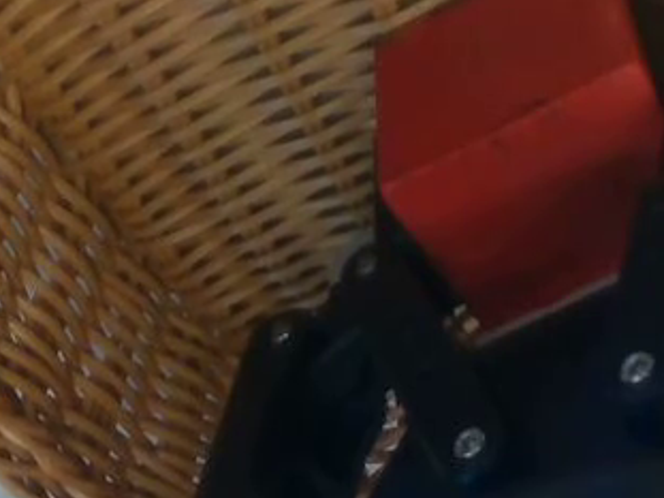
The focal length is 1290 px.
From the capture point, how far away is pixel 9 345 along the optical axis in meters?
0.269

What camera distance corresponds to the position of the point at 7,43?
27.1 centimetres

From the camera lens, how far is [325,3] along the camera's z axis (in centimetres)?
26.3

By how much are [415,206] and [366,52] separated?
91 mm

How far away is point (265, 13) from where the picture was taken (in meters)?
0.266

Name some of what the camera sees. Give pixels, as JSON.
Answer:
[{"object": "red cube", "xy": [515, 137]}]

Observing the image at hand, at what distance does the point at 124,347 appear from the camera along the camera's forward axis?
0.297 m

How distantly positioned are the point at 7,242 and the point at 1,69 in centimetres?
3.6

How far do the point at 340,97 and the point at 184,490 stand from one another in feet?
0.321

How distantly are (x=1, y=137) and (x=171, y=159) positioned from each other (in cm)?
3.6

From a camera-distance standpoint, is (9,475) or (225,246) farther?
(225,246)

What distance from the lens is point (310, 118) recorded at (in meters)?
0.280

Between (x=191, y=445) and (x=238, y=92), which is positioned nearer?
(x=238, y=92)

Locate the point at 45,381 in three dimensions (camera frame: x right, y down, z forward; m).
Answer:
(-0.060, 0.028, 0.275)

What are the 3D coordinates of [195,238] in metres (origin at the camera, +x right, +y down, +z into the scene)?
(-0.032, -0.002, 0.303)

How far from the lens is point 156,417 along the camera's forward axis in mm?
302

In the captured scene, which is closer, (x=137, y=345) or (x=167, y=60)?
(x=167, y=60)

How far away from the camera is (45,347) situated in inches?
10.89
